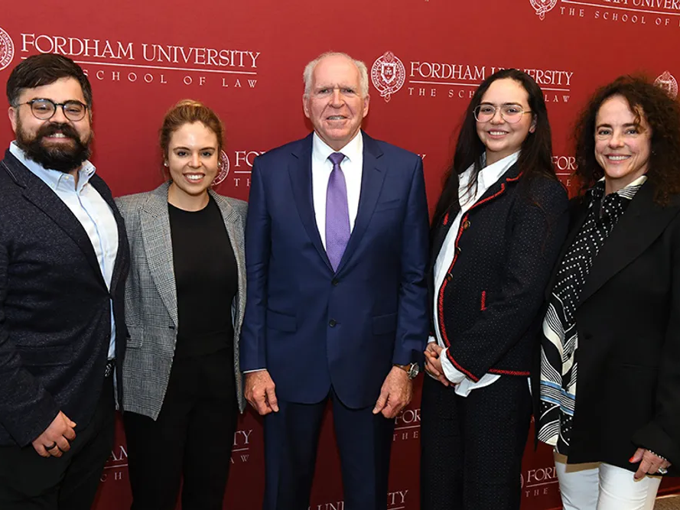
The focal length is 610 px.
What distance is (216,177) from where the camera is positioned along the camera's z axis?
9.08ft

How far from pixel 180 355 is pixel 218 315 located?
195 mm

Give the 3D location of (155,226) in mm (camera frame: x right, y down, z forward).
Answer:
(-650, -100, 2143)

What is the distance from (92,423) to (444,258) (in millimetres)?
1315

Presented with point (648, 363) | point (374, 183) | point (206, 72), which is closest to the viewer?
point (648, 363)

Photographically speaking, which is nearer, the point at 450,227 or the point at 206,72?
the point at 450,227

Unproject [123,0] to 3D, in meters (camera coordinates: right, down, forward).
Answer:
(-0.88, -1.04, 2.47)

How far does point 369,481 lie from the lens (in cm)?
228

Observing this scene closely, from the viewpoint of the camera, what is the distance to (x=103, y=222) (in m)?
1.98

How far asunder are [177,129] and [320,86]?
0.54m

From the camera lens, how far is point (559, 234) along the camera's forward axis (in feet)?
6.75

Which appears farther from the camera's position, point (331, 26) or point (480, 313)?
point (331, 26)

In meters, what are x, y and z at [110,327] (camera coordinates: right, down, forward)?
(-0.75, 0.24, 1.99)

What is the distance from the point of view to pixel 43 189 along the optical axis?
5.92 feet

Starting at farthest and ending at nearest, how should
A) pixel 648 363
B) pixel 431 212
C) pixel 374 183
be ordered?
pixel 431 212
pixel 374 183
pixel 648 363

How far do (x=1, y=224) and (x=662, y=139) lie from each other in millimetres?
1957

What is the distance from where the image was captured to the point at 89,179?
2078 mm

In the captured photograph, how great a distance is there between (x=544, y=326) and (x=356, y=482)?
897mm

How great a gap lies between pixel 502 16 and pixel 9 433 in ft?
9.30

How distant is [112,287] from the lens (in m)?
1.95

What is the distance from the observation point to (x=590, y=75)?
132 inches

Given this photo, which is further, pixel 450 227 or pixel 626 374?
pixel 450 227

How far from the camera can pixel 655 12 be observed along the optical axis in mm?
3425
